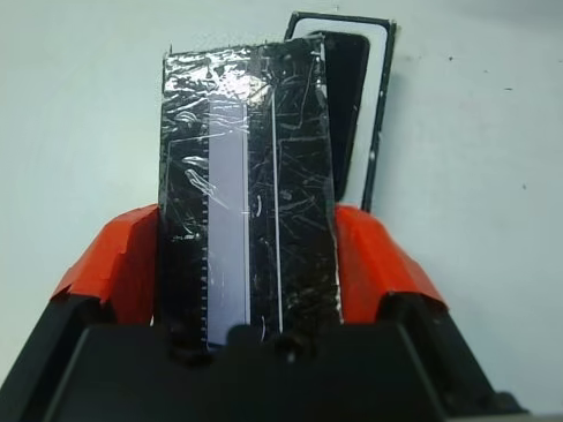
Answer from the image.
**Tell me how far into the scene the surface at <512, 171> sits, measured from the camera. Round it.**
6 inches

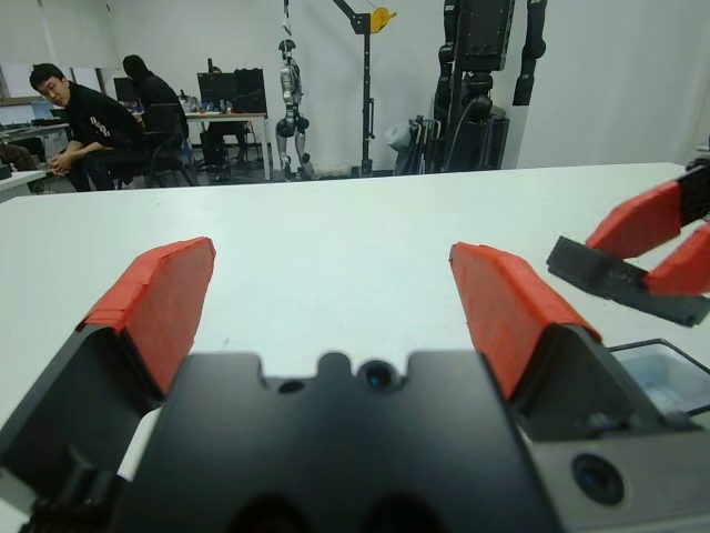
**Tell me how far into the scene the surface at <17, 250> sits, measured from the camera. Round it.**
15 inches

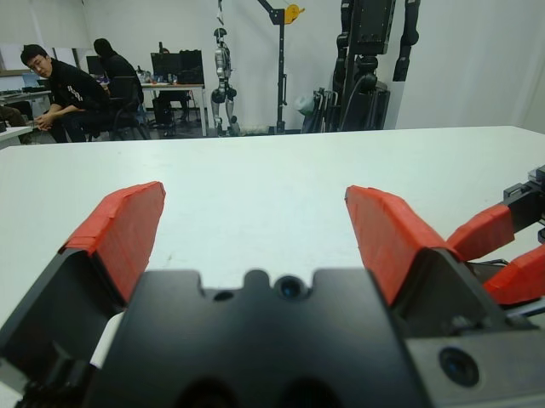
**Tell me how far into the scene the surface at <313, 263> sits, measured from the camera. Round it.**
9 inches

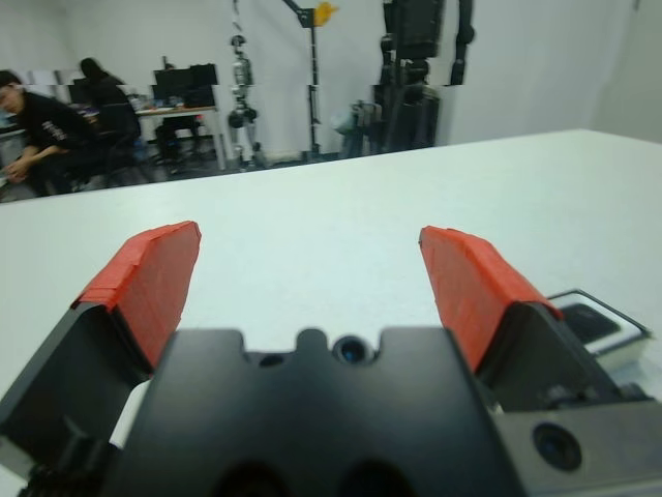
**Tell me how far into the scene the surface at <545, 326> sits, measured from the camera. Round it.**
3 inches

